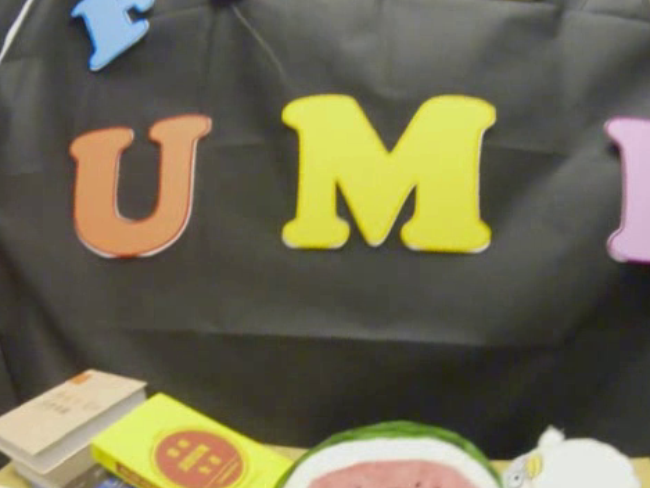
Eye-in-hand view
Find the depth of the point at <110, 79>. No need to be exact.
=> 867 millimetres
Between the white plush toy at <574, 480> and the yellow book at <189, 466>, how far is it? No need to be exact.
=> 491 millimetres
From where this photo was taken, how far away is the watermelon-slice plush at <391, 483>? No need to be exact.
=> 444 millimetres
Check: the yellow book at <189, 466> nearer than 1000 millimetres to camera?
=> yes
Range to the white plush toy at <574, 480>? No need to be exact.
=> 382 millimetres
